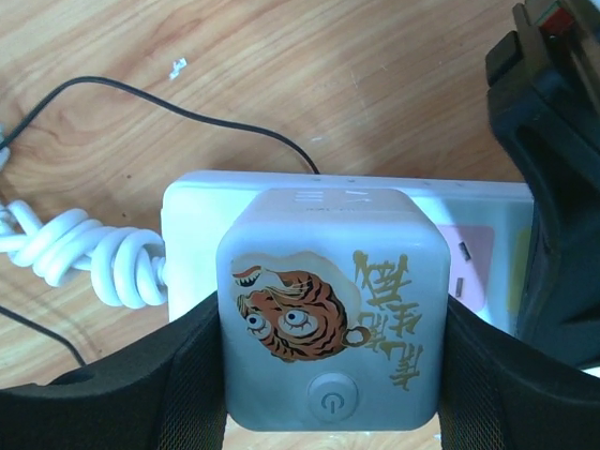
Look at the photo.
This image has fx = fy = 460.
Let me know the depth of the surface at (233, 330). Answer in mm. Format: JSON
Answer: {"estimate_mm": 114}
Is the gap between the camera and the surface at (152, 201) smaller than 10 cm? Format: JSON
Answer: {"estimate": false}
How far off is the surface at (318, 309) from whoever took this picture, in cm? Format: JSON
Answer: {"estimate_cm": 11.1}
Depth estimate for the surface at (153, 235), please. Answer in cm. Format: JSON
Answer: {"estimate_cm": 19.3}
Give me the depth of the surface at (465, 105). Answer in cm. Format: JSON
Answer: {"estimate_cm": 19.7}
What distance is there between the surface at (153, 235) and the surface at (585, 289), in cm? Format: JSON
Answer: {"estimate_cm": 15.8}
